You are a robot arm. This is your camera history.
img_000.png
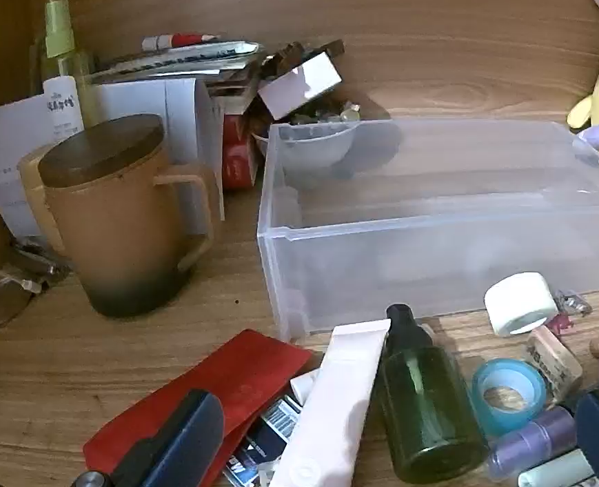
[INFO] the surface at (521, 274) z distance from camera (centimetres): 21.2
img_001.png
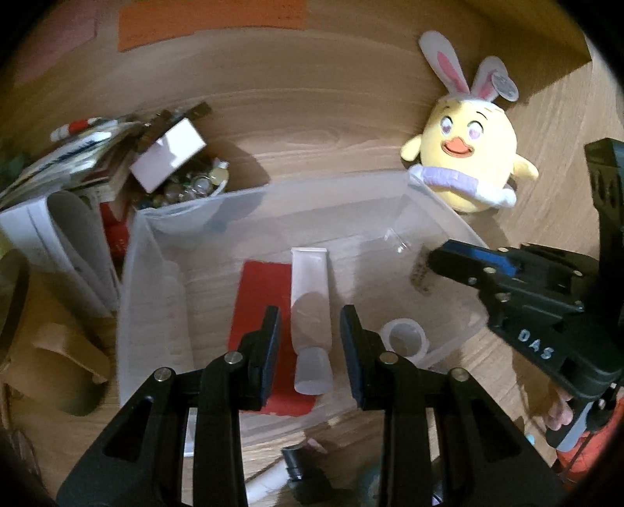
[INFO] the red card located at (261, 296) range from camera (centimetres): 18.3
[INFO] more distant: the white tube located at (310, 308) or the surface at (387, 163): surface at (387, 163)
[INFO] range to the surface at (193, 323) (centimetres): 17.3
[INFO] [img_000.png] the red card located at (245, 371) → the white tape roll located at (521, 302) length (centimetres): 15.5
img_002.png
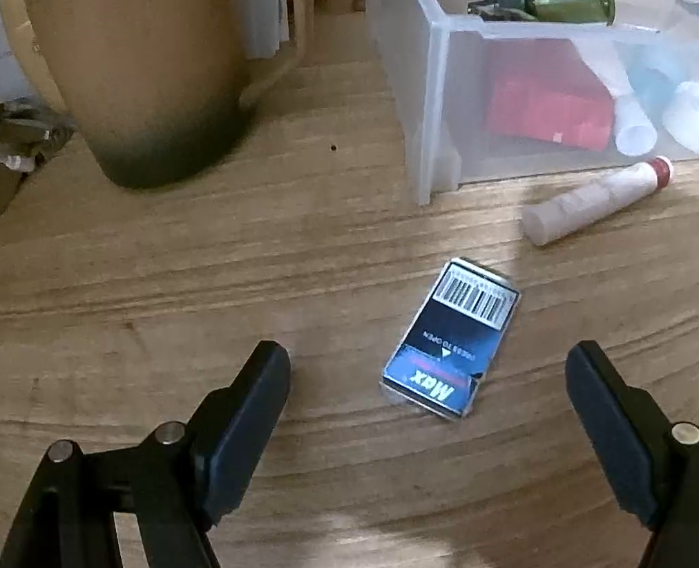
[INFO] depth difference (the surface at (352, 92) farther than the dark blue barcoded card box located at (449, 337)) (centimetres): 7.5
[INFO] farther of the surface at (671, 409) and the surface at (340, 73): surface at (340, 73)
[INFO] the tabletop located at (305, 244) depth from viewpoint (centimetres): 15.8
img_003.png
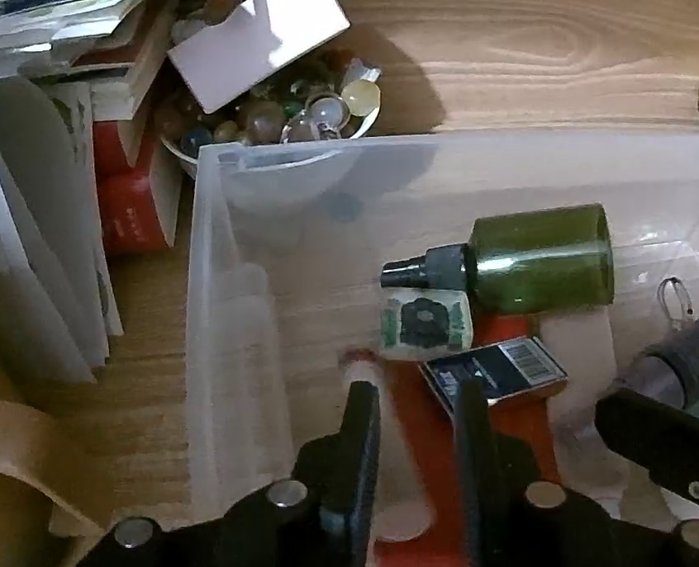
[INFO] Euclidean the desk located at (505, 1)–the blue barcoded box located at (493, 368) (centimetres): 22.0
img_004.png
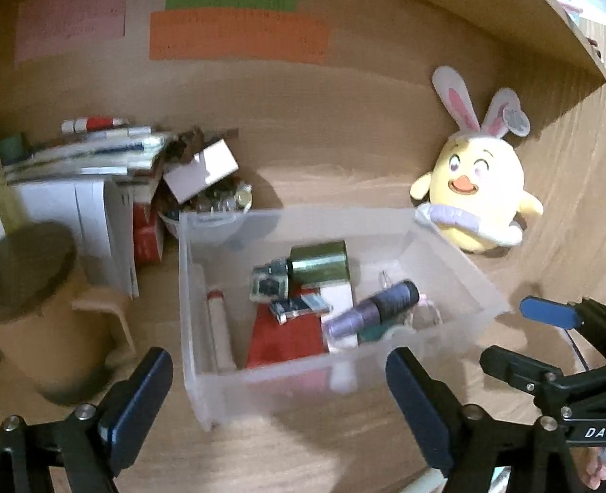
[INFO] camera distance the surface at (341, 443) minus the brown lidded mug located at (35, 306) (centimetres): 7.1
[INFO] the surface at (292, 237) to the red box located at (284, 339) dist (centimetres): 11.0
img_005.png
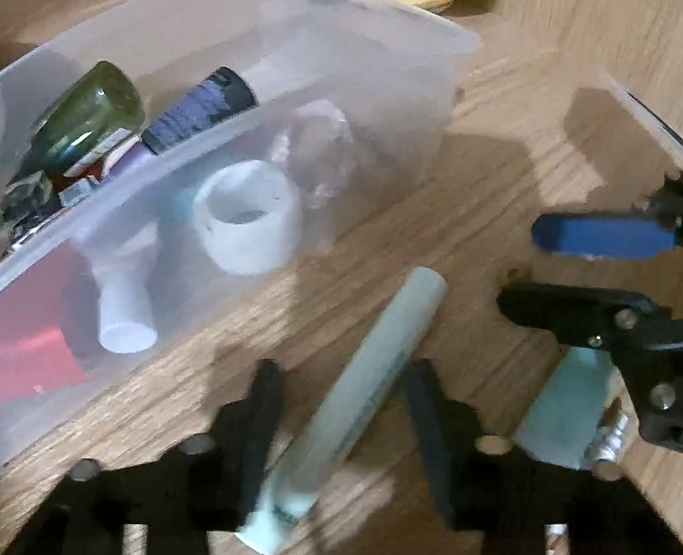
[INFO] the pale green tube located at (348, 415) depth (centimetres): 11.0
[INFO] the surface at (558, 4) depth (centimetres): 24.2
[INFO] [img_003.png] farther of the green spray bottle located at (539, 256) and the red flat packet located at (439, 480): green spray bottle
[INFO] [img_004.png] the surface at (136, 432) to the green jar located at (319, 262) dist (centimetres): 22.0
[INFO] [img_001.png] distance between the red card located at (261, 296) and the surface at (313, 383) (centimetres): 8.5
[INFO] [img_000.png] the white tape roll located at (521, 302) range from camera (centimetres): 20.5
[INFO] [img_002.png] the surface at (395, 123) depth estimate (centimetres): 18.8
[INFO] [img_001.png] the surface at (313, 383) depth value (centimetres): 11.6
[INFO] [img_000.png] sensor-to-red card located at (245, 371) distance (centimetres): 21.9
